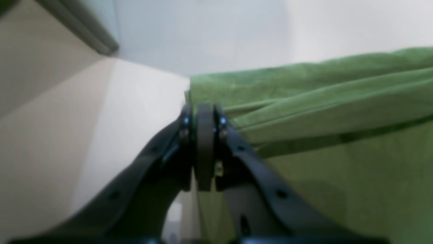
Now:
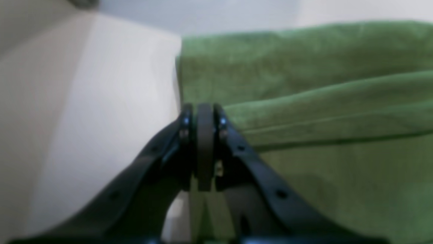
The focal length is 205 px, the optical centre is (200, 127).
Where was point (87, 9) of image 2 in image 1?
[108, 55]
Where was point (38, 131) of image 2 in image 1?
[69, 162]
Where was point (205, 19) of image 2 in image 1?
[210, 61]
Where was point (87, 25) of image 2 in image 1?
[108, 69]
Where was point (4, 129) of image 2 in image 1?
[39, 160]
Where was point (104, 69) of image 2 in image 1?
[125, 107]
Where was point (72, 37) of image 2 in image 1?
[96, 79]
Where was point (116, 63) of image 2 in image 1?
[134, 101]
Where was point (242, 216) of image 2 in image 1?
on the gripper
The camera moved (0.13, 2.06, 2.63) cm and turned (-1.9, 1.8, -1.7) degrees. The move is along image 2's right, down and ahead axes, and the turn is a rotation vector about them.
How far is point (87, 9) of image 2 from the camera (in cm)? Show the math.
In image 1: (108, 55)
Lens distortion: small
With the camera's turn undone = (108, 55) rotated by (1.9, -1.8, 1.7) degrees = (101, 43)
Parallax in y = 43 - 9 = 34 px
Pixels from centre = 43 - 127 = -84 px
Depth = (focal length * move down - pixels from centre * move ahead) / parallax = (205 * 2.06 - (-84) * 2.63) / 34 = (422.3 - (-220.92)) / 34 = 643.22 / 34 = 18.9 cm
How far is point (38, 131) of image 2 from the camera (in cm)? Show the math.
In image 1: (69, 162)
Lens distortion: small
With the camera's turn undone = (69, 162) rotated by (1.9, -1.8, 1.7) degrees = (60, 152)
Parallax in x = 60 - 38 = 22 px
Pixels from centre = 60 - 200 = -140 px
Depth = (focal length * move right - pixels from centre * move ahead) / parallax = (205 * 0.13 - (-140) * 2.63) / 22 = (26.65 - (-368.2)) / 22 = 394.85 / 22 = 17.9 cm
